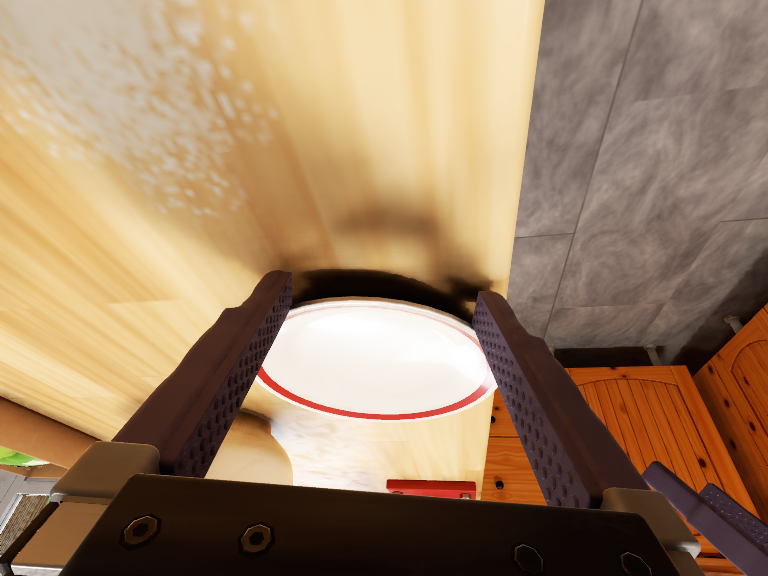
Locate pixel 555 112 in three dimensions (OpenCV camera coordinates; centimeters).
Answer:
(45.9, -47.0, 101.3)

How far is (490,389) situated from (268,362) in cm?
12.6

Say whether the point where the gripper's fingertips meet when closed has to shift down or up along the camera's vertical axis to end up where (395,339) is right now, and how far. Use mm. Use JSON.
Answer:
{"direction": "down", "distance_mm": 23}

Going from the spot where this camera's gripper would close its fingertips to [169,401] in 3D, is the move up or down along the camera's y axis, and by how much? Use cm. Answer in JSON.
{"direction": "down", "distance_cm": 2.1}

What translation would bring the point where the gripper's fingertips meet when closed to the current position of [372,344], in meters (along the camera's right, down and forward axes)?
(-0.007, 0.027, 0.042)

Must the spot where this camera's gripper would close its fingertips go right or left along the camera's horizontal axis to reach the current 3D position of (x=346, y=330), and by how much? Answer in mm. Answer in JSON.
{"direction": "left", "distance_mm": 20}

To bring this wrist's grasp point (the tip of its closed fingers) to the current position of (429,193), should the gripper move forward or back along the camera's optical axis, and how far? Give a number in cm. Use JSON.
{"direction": "back", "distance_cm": 3.3}

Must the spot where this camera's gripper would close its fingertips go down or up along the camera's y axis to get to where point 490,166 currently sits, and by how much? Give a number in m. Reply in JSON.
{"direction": "up", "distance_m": 0.045}

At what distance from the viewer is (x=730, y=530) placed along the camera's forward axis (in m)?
0.232

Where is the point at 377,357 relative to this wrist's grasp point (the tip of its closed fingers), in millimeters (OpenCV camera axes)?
(-4, 36, 54)

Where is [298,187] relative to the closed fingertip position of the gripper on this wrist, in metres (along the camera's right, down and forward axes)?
(-0.031, -0.041, -0.031)

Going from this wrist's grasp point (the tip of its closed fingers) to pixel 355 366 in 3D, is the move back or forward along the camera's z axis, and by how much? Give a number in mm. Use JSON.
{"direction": "forward", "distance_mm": 64}

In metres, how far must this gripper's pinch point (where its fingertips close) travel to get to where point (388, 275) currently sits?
0.011

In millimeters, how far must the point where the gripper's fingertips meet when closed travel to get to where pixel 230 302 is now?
84

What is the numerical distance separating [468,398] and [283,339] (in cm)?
11.5

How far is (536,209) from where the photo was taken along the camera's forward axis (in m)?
1.266

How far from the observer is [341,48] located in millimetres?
101

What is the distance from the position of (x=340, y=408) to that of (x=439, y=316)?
0.430 feet

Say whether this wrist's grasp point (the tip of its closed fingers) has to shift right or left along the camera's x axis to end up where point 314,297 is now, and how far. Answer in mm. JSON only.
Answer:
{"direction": "left", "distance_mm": 35}

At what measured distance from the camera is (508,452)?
1.548 meters
